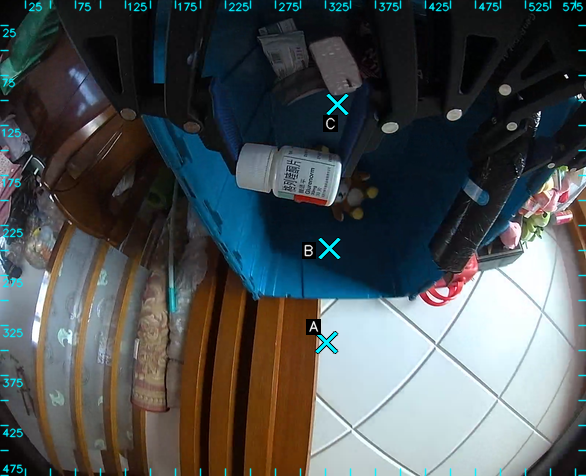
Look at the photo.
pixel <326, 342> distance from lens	74.5 cm.
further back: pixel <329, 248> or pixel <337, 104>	Pixel <329, 248>.
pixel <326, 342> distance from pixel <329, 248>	40.2 cm.
